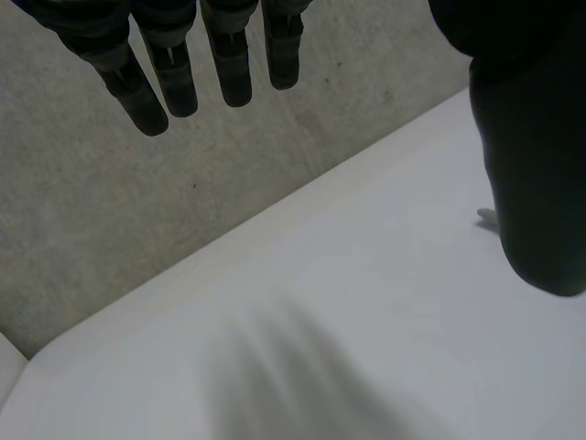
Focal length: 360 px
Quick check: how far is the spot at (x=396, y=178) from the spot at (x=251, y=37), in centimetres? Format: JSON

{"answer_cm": 34.5}

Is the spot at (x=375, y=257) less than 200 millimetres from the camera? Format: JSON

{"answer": false}

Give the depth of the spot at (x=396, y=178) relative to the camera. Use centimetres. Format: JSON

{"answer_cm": 51.7}

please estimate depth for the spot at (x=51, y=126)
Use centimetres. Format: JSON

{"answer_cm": 52.1}

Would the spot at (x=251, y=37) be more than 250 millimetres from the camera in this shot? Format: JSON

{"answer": true}

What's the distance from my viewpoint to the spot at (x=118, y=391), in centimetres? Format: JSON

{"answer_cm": 35.0}

